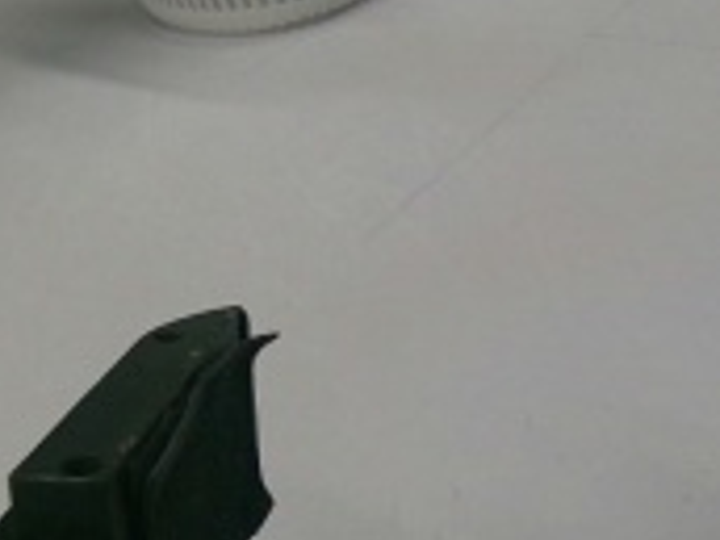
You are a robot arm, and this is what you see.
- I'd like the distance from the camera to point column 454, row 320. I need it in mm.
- Somewhere near 219 millimeters.
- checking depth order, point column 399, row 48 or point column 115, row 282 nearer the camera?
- The nearer one is point column 115, row 282.
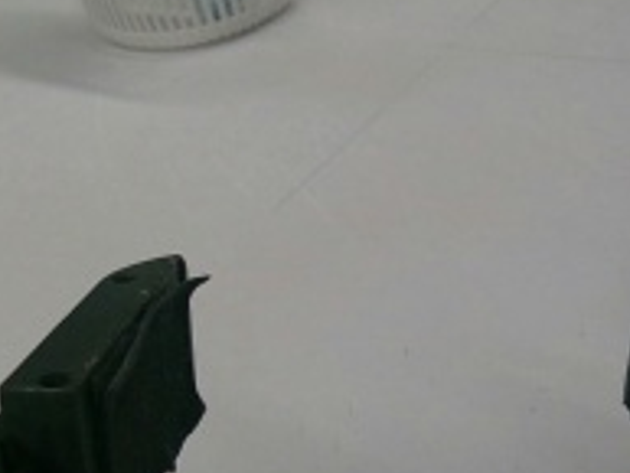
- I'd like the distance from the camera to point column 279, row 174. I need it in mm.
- Somewhere near 271 millimeters.
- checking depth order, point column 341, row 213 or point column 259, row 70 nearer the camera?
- The nearer one is point column 341, row 213.
